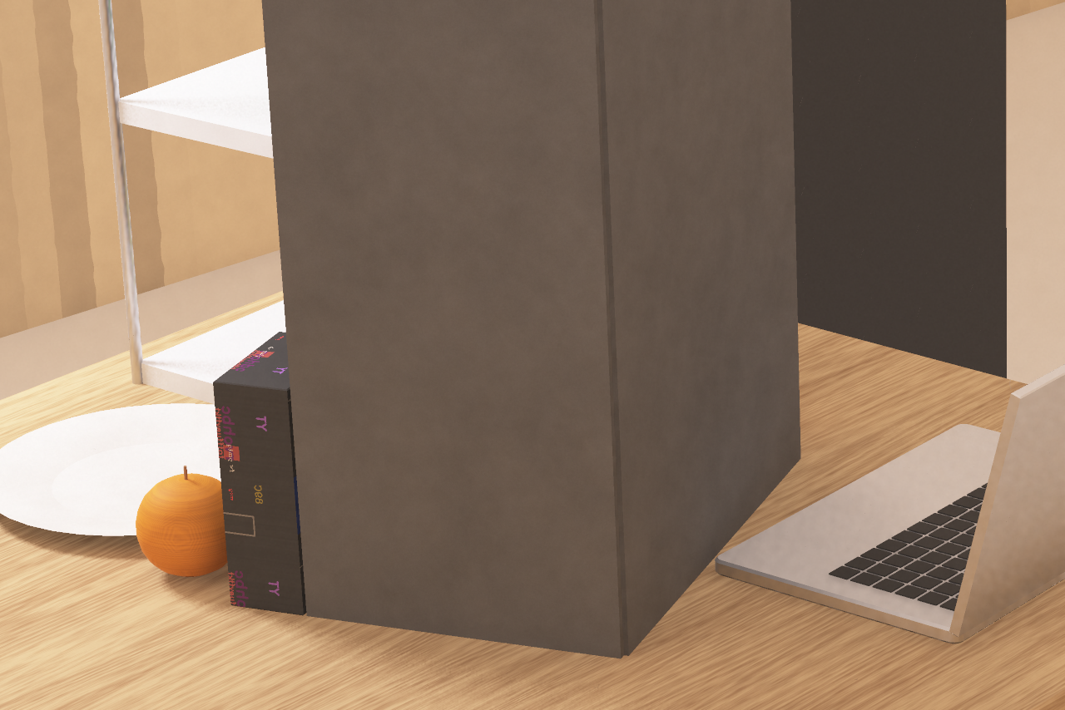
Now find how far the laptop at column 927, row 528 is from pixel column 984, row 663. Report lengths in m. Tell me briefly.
About 0.20 m apart.
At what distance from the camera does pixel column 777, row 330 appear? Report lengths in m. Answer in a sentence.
Pixel column 777, row 330 sits about 2.88 m away.
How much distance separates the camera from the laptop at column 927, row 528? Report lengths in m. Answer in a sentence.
I'd say 2.80 m.
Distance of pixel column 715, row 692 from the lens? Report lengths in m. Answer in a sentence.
I'd estimate 2.59 m.
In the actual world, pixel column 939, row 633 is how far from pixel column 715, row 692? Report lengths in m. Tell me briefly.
About 0.17 m, straight-line.
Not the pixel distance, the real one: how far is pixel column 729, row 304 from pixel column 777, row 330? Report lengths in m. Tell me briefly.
About 0.12 m apart.
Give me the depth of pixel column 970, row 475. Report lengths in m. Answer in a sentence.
Pixel column 970, row 475 sits about 2.89 m away.
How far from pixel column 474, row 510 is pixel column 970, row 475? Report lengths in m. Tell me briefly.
Close to 0.44 m.
